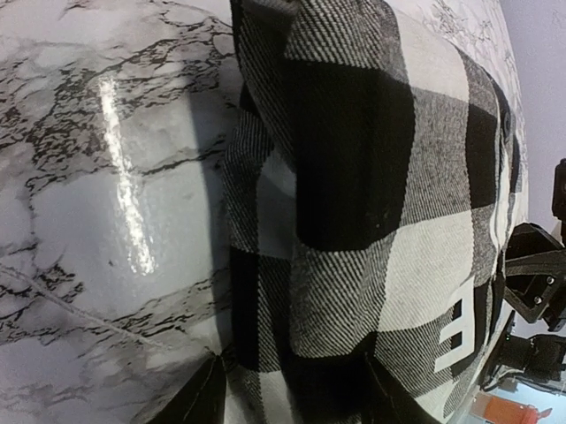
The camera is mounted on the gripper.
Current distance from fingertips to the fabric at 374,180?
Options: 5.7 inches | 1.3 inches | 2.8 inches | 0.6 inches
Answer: 2.8 inches
